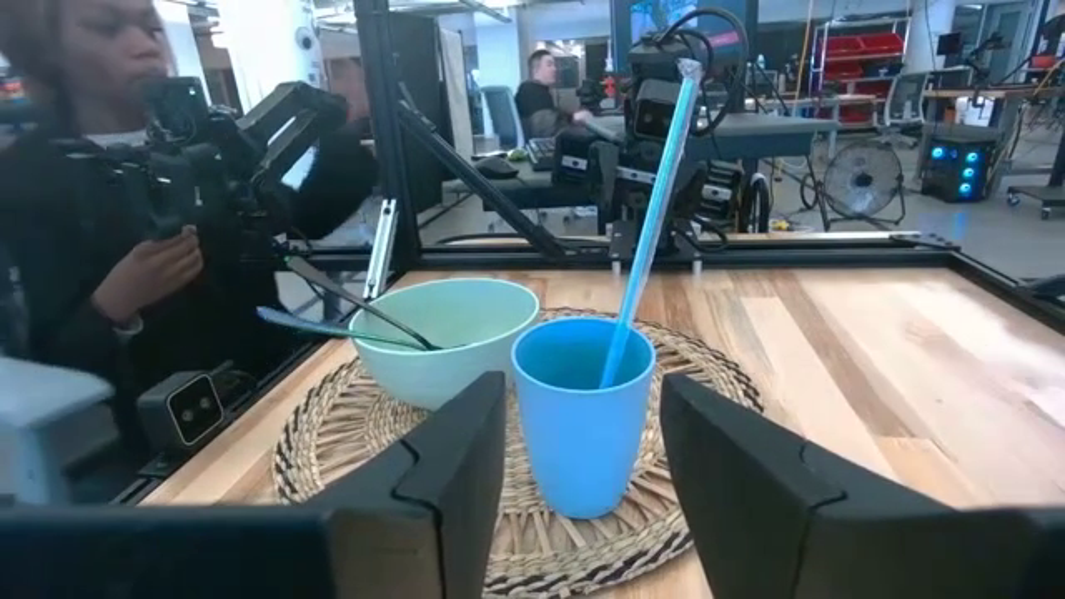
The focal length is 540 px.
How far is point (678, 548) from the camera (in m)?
0.297
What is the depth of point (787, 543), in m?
0.063
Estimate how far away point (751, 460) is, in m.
0.070
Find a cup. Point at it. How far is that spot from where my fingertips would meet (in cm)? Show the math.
Where the fingertips would meet: at (585, 393), depth: about 10.9 cm
Cup: at (583, 418), depth: about 27.3 cm
Ahead = object depth - fingertip depth = 27.3 - 10.9 = 16.4 cm
Right of the fingertips: about 1.5 cm
Down from the fingertips: about 4.0 cm
Straight-line distance = sqrt(ahead^2 + right^2 + down^2) = sqrt(16.4^2 + 1.5^2 + 4.0^2) = 16.9 cm
